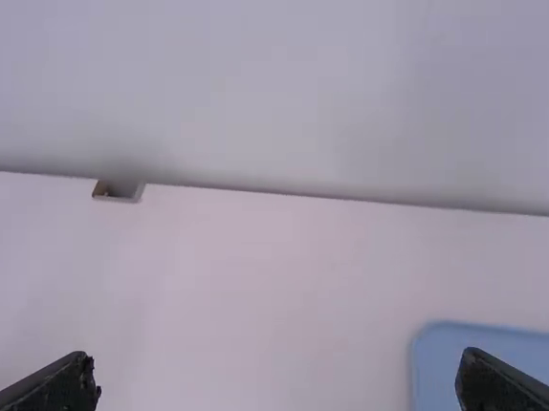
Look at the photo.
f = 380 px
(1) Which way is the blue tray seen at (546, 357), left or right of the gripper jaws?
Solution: right
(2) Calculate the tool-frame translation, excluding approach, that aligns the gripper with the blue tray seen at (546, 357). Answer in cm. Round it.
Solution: 26 to the right; 19 down
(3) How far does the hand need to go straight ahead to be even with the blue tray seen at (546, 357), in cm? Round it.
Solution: 20
